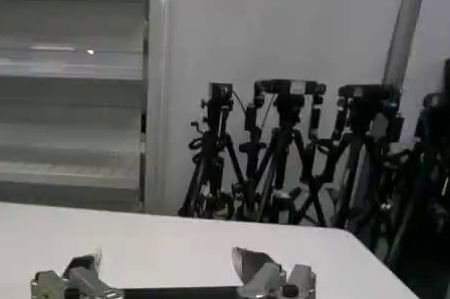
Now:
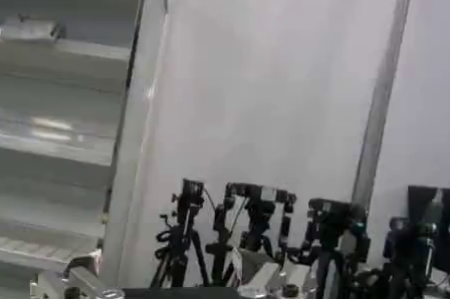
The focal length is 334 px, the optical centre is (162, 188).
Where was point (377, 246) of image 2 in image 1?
[409, 125]
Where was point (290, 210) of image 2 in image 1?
[320, 101]
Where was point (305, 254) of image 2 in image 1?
[336, 143]
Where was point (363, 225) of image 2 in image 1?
[396, 105]
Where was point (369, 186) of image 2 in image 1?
[402, 64]
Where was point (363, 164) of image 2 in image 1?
[396, 41]
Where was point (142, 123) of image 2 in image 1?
[159, 31]
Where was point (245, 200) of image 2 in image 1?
[274, 96]
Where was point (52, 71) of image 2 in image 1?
out of view
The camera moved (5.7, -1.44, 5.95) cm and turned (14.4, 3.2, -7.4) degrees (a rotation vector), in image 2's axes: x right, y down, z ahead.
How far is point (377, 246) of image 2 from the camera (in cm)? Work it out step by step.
Same point in image 1: (409, 125)
Lens distortion: small
Without the rotation = (409, 125) rotated by (-14.4, -3.2, 7.4) degrees = (381, 240)
Shift in y = 240 - 246 = -6 px, too small to triangulate
Depth by eye ≈ 156.1 cm
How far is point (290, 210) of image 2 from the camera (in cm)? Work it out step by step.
Same point in image 1: (320, 101)
Lens distortion: small
Without the rotation = (320, 101) rotated by (-14.4, -3.2, 7.4) degrees = (298, 206)
Shift in x = 298 - 290 = 8 px, too small to triangulate
Depth by eye ≈ 126.7 cm
